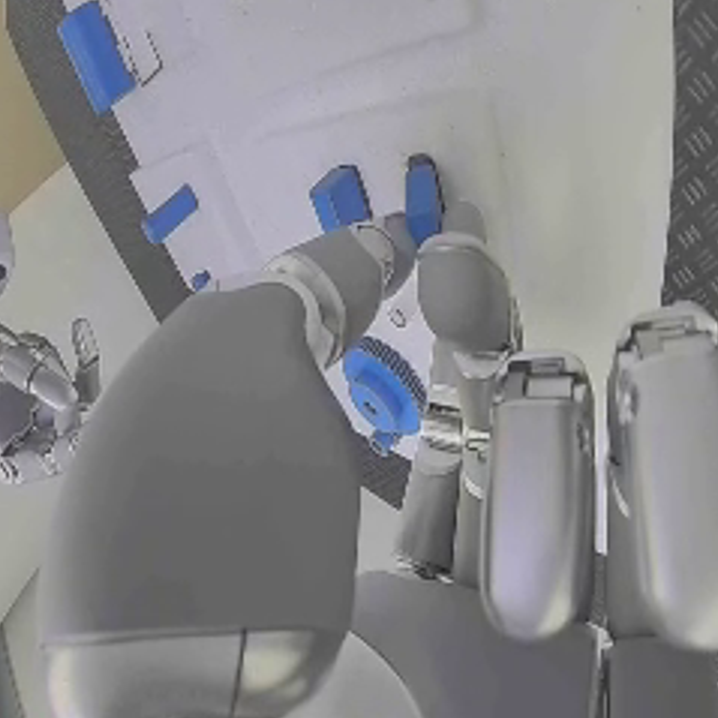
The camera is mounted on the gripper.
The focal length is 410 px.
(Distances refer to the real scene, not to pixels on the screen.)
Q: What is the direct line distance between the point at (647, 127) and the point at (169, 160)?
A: 26.6 centimetres
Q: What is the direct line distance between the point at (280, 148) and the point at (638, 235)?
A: 15.0 centimetres
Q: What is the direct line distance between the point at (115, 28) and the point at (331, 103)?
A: 17.9 centimetres
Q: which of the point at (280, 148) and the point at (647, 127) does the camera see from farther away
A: the point at (280, 148)
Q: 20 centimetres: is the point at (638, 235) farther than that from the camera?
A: no
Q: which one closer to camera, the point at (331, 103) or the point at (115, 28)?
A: the point at (331, 103)
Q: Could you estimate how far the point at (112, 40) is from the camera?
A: 21.5 centimetres
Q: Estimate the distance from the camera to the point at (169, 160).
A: 24.6 centimetres
